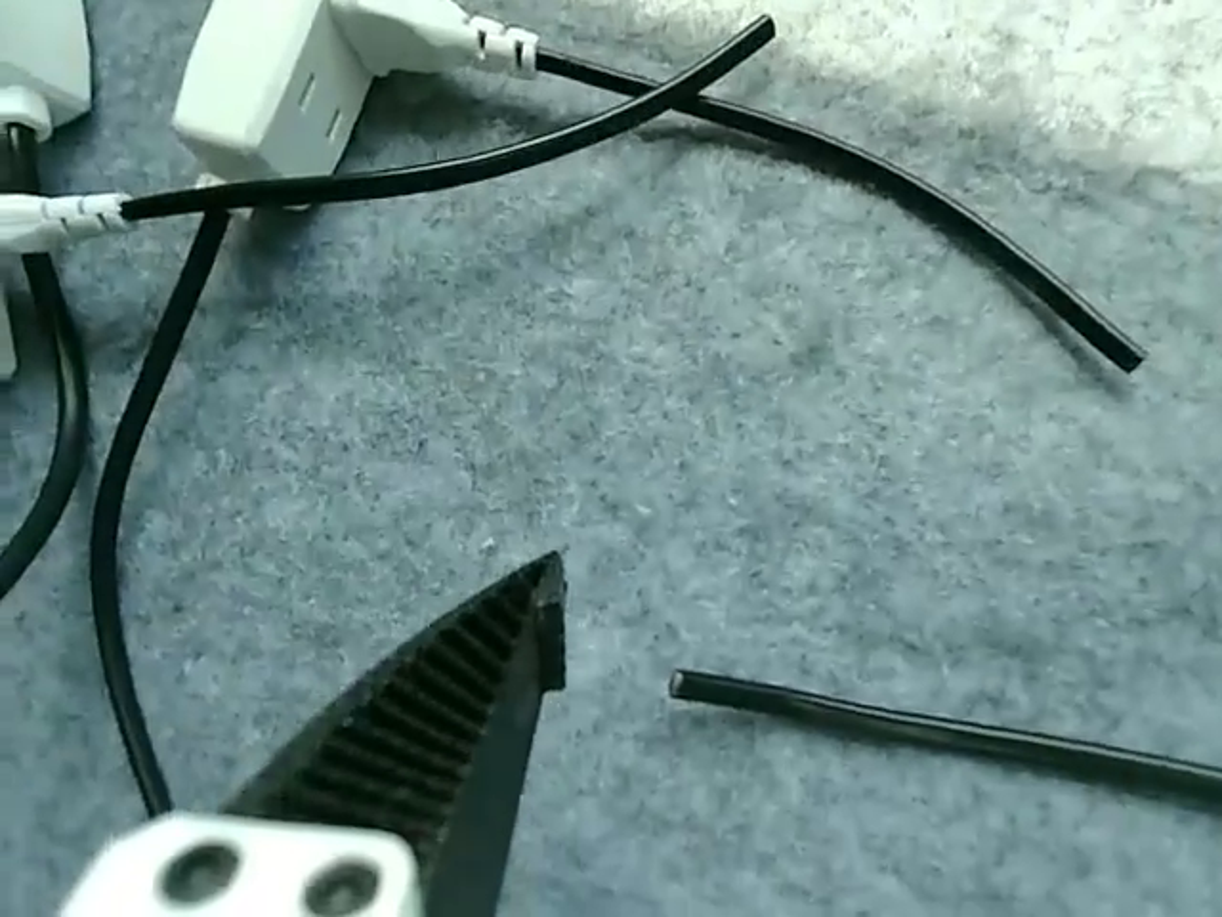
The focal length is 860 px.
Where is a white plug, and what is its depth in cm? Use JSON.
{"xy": [430, 29], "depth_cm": 16.4}
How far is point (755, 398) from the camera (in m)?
0.163
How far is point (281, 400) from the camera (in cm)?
17.7
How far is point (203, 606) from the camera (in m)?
0.172
